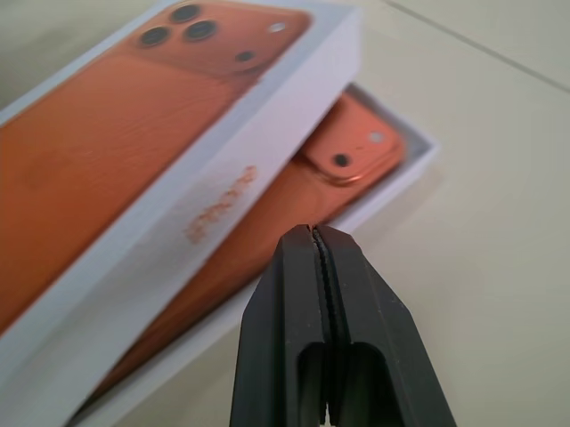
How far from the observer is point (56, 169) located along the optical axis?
0.344ft

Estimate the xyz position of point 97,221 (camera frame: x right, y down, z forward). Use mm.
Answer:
(-47, 2, 90)

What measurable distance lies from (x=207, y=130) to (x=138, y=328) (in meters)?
0.058

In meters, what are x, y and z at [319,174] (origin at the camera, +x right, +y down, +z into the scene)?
(0.015, -0.015, 0.135)

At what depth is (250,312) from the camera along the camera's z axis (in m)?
0.066

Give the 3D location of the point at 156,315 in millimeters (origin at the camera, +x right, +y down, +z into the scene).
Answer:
(-34, 28, 96)

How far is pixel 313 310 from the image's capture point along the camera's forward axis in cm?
6.2

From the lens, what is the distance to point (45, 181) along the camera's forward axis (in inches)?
4.04

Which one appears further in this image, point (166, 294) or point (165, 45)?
point (165, 45)

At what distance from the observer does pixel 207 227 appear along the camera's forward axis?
0.331 feet

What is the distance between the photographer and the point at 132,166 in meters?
0.099

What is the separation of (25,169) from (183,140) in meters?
0.052

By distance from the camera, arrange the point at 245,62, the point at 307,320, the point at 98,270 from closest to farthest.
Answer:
the point at 307,320 → the point at 98,270 → the point at 245,62

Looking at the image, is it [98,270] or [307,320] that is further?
[98,270]

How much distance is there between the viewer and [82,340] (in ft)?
0.281

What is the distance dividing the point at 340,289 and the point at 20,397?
0.078 m

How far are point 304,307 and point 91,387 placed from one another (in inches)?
2.59

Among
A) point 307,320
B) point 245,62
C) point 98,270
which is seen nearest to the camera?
point 307,320

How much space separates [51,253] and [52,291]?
10mm

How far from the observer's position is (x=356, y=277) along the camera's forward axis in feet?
0.228

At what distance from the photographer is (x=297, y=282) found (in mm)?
67

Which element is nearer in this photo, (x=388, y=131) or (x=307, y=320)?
(x=307, y=320)

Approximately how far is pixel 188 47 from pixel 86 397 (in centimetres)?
11.7
